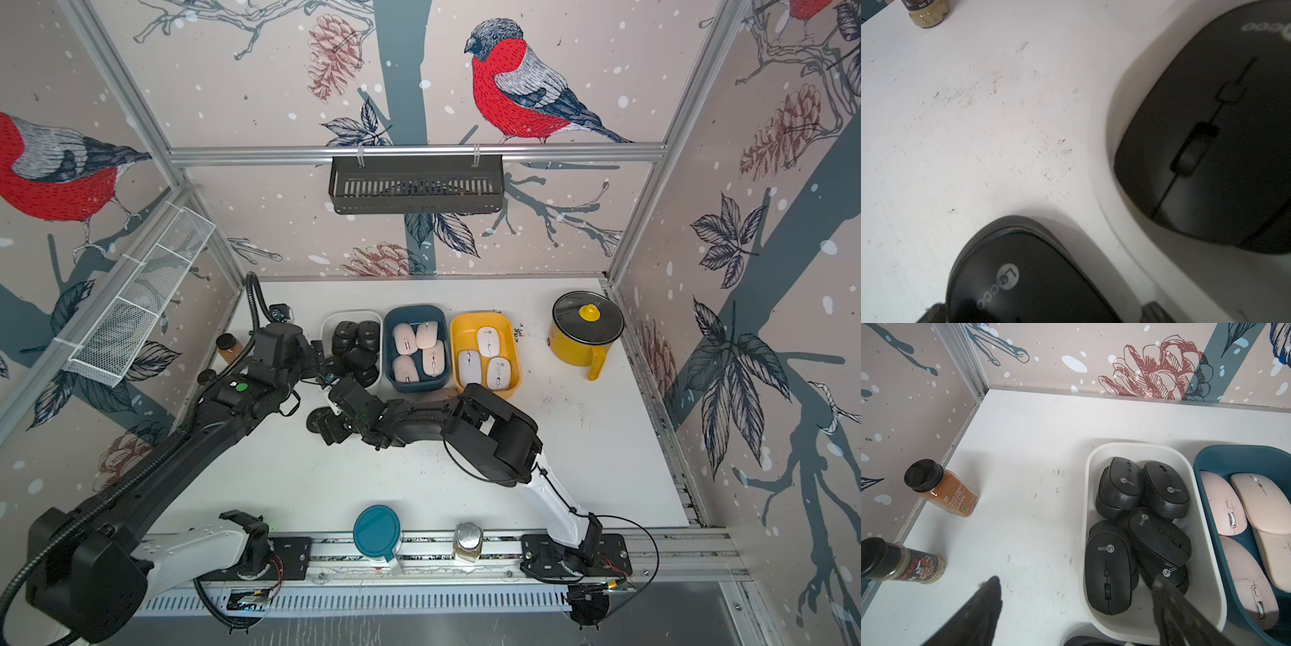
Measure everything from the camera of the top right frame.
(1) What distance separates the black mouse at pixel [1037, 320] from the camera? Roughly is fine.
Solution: 9 cm.
